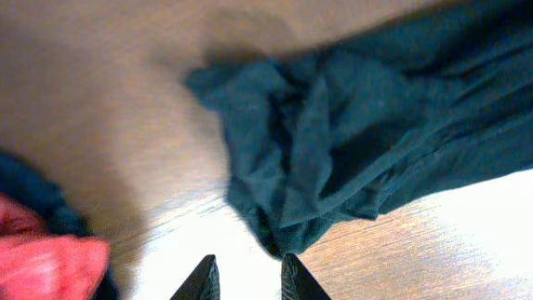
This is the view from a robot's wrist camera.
- Say someone nudges the cloth at 30,272 straight toward the middle of the picture. Would it slide right or left?
= right
- Hooking the cloth at 30,272 and towing it rightward across the picture would take it which way, away from the centre or toward the centre?
= toward the centre
